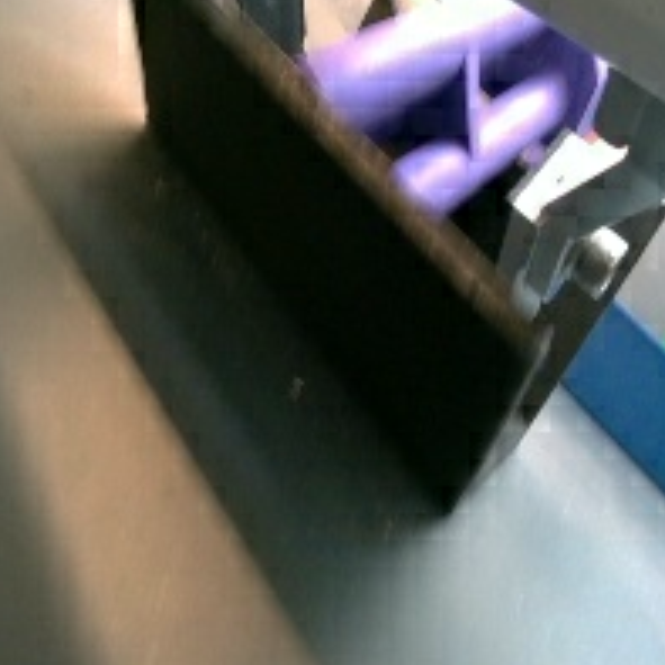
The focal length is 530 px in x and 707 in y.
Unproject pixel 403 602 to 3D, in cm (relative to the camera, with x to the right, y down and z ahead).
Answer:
(1.1, 3.2, 8.4)

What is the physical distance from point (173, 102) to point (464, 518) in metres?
0.104

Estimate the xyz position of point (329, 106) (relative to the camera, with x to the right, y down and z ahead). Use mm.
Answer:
(-1, -35, 108)

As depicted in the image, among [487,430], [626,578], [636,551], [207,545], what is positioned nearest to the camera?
[207,545]

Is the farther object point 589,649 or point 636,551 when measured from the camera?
point 636,551

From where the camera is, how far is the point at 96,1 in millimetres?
222

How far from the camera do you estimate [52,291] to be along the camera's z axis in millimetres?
81

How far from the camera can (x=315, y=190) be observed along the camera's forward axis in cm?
10.3

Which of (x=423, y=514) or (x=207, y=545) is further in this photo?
(x=423, y=514)

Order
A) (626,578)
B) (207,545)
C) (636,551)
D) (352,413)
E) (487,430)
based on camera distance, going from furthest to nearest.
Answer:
(636,551)
(626,578)
(352,413)
(487,430)
(207,545)

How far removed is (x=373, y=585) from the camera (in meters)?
0.082

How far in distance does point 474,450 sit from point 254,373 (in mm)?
43

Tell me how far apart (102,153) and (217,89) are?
3.1cm

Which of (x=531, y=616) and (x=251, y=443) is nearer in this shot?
(x=251, y=443)

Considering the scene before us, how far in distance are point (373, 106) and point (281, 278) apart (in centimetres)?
3.6

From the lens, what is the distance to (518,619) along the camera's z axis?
0.336ft

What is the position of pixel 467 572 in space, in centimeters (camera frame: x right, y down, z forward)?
(2.6, 3.5, 10.3)

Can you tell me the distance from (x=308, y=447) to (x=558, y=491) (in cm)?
11.5

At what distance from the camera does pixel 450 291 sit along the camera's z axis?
0.086 metres

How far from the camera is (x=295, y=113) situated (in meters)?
0.099

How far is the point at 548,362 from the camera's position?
169 millimetres

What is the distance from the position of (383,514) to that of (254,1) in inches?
4.09

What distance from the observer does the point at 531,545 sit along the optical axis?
13.1 cm
